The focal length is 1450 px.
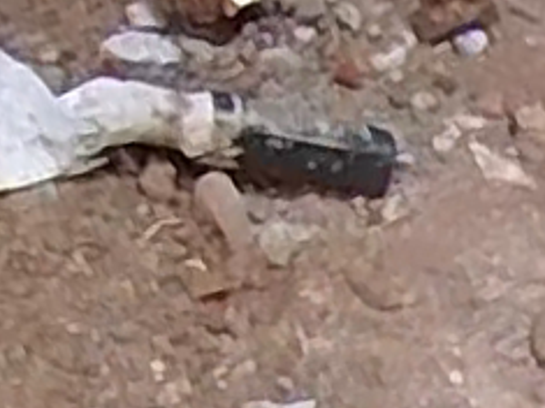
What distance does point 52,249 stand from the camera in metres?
0.587

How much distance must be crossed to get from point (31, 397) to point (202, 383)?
0.225 feet

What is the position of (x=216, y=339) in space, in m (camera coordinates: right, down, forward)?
(-0.023, 0.055, 0.583)

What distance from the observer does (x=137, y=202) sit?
2.018ft

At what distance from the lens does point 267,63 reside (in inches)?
27.66

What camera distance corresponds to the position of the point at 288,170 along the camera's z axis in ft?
2.069

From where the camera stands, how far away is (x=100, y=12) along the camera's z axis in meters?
0.691

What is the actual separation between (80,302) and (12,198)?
0.172 feet

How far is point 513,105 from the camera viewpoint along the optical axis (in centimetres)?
71.1

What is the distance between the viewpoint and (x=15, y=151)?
0.599 metres

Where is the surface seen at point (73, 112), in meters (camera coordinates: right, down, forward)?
(-0.083, -0.038, 0.600)

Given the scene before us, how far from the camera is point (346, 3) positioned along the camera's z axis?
29.83 inches

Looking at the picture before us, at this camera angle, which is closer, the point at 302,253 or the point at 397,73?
the point at 302,253

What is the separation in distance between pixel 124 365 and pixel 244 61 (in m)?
0.191

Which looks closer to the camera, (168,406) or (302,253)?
(168,406)

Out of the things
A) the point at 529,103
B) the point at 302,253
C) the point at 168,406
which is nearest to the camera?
the point at 168,406

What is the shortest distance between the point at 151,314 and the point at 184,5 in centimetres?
17.0

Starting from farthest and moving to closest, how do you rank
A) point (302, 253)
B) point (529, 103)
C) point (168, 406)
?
point (529, 103) > point (302, 253) > point (168, 406)

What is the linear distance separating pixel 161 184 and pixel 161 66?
0.065 metres

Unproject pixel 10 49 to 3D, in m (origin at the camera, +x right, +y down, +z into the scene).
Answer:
(-0.117, -0.069, 0.644)

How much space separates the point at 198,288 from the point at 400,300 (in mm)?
87

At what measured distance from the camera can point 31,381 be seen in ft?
1.809
